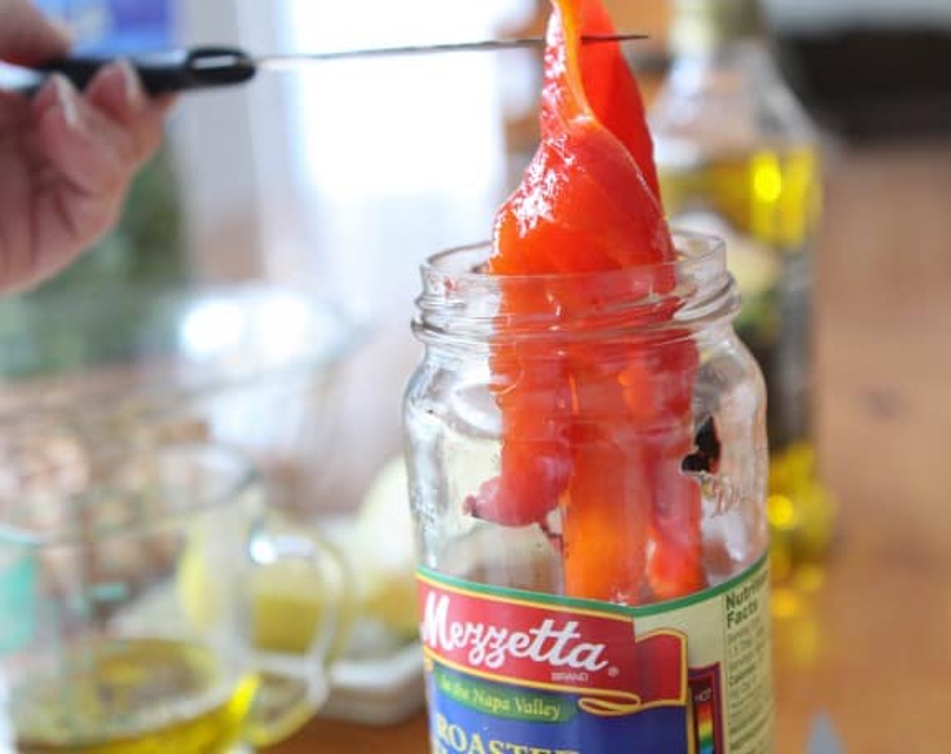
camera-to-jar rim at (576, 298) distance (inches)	16
